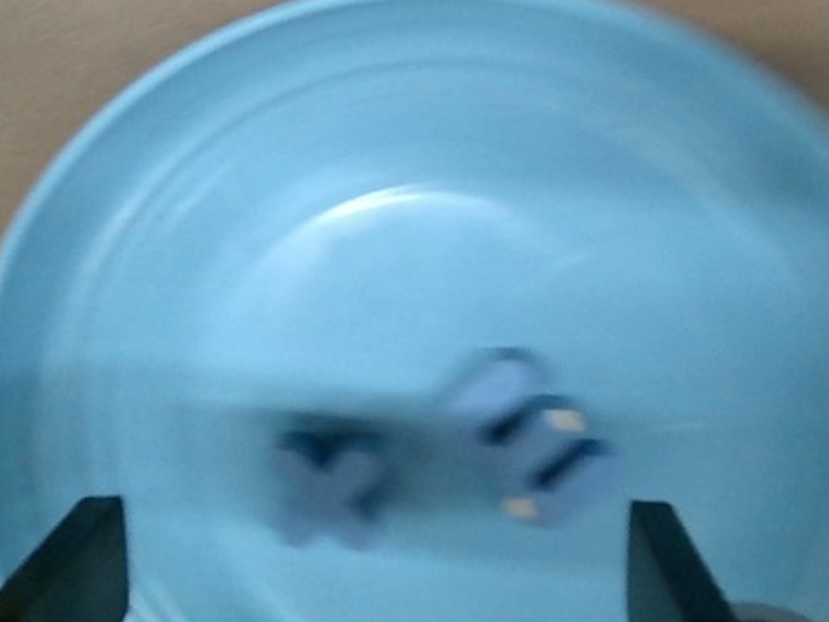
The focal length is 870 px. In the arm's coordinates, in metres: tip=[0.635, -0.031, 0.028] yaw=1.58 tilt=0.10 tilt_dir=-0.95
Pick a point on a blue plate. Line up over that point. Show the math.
Blue plate: pixel (382, 181)
Going straight down, the gripper lands at: (394, 484)
Error right in the picture ≈ 0.000 m
Error up in the picture ≈ 0.068 m
Picture right, in the arm's axes = (cos(yaw), sin(yaw)) = (cos(1.58), sin(1.58)) = (-0.009, 1.000)
Picture up, in the arm's axes = (-sin(yaw), cos(yaw)) = (-1.000, -0.009)
Move = error right * picture right + error up * picture up = 0.000 * (-0.009, 1.000) + 0.068 * (-1.000, -0.009) = (-0.068, -0.001) m
New position = tip + move = (0.635, -0.031) + (-0.068, -0.001) = (0.567, -0.032) m
Distance to move = sqrt((-0.068)^2 + (-0.001)^2) = 0.068 m
Already lined up (within 0.02 m)? 0.068 >= 0.02, so no
